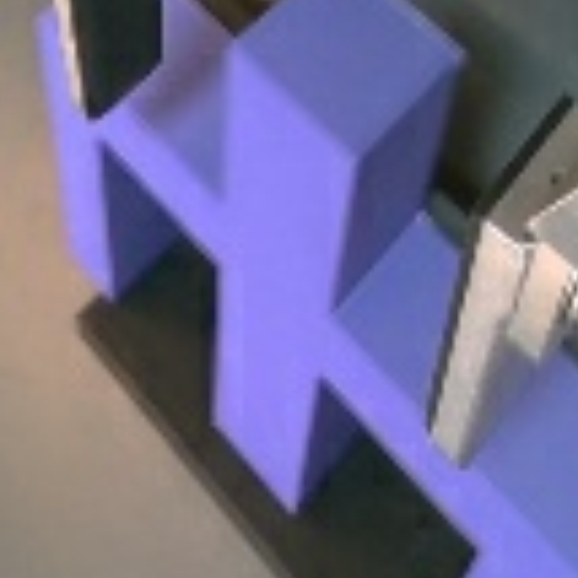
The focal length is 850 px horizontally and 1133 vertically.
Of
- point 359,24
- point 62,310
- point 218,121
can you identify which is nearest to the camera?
point 359,24

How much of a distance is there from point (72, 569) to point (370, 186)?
0.194m

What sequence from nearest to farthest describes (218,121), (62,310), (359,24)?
(359,24) → (218,121) → (62,310)

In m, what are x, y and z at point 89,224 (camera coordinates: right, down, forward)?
(-0.056, -0.013, 0.235)

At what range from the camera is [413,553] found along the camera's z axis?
0.728 ft

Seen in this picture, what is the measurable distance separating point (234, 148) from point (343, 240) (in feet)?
0.088

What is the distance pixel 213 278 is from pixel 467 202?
7.7 cm

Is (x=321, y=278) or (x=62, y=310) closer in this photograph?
(x=321, y=278)

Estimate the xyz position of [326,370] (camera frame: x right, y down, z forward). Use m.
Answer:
(0.008, 0.013, 0.179)

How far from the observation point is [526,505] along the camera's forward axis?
0.154m

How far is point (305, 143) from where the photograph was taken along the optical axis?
0.494ft

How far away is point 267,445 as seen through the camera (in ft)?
0.704

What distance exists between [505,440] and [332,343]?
3.7cm

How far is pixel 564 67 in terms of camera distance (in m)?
0.219

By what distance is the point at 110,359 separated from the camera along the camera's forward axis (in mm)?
240

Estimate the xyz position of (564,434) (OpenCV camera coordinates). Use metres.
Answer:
(0.052, 0.021, 0.162)

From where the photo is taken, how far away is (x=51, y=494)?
302 mm

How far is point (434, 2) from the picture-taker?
0.234 m

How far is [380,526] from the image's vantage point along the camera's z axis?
8.84 inches

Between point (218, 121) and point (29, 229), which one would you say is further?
point (29, 229)

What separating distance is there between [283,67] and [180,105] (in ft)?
0.155

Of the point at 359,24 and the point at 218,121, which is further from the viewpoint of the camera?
the point at 218,121
